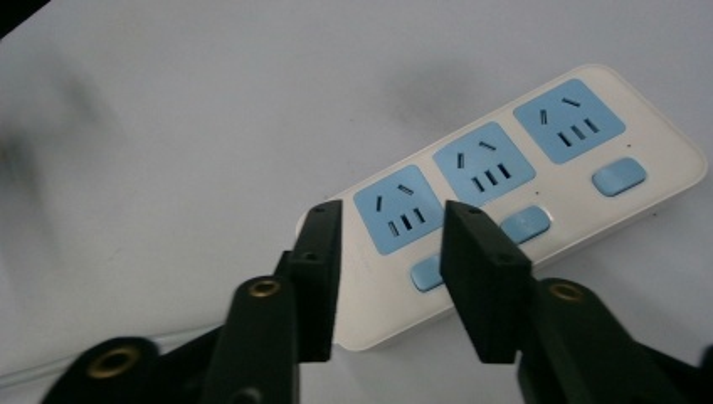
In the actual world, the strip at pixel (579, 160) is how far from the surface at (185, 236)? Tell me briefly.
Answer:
It's about 21.8 cm.
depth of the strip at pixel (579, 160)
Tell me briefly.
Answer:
Roughly 15.3 cm from the viewpoint.
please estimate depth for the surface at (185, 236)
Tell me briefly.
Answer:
The depth is 22.9 cm.
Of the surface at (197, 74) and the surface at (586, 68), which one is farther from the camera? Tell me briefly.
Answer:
The surface at (197, 74) is the more distant one.
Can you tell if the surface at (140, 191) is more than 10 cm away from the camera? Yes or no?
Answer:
yes
